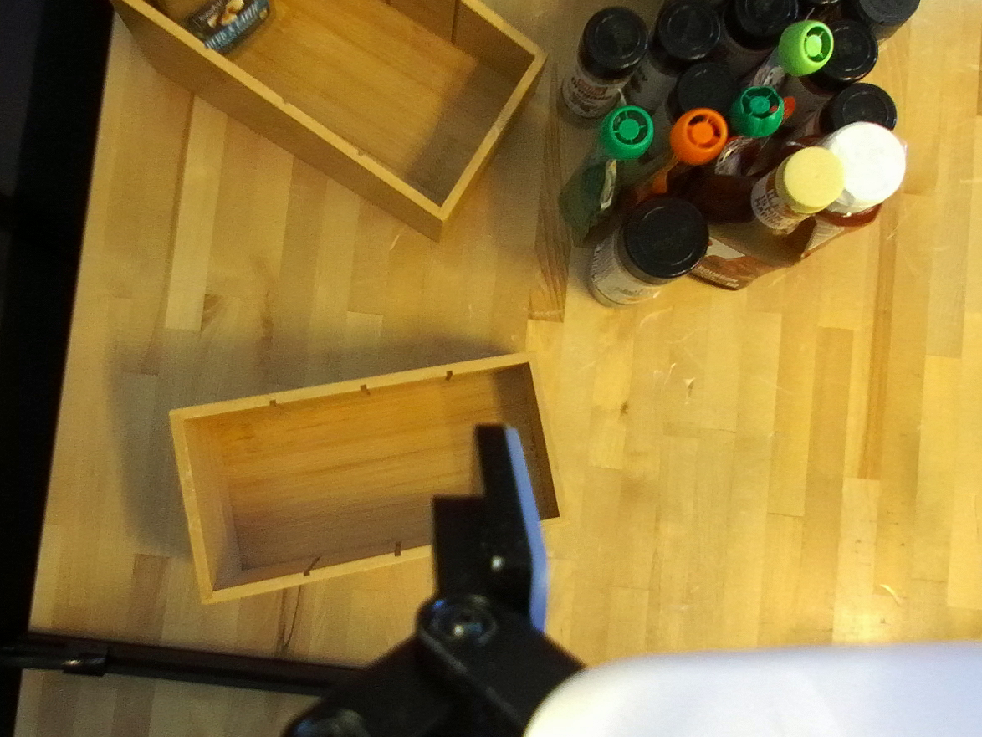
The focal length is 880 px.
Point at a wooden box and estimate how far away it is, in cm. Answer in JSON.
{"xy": [317, 466], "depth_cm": 67.0}
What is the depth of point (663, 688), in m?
0.077
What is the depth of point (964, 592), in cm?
66.9
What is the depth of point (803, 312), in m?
0.685
